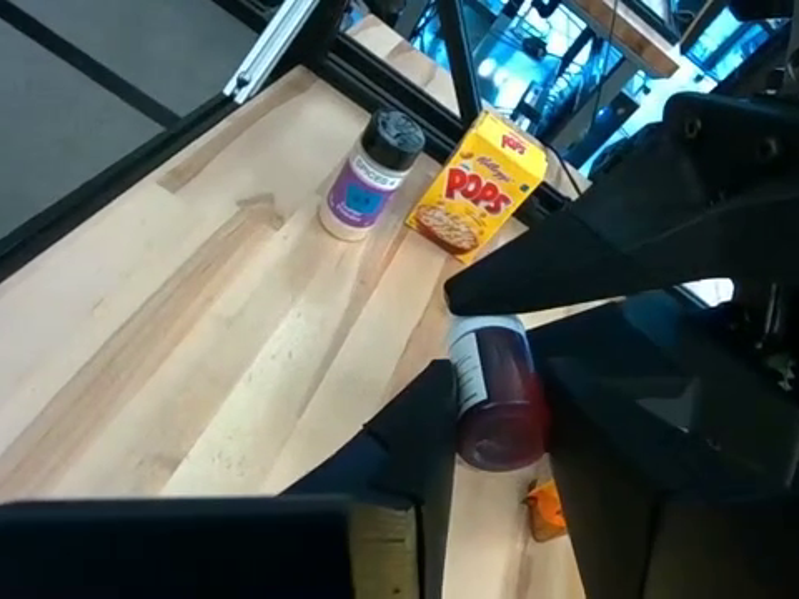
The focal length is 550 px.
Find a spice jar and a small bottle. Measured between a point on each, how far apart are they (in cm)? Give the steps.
Spice jar: pixel (367, 175), depth ≈ 41.2 cm
Small bottle: pixel (500, 405), depth ≈ 9.3 cm
Difference across the image ≈ 13.5 cm
Depth difference = 41.2 - 9.3 = 31.9 cm
Total distance = √(difference across the image² + depth difference²) = √(13.5² + 31.9²) = 34.6 cm
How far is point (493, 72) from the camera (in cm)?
234.1
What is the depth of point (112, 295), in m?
0.336
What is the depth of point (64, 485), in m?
0.273
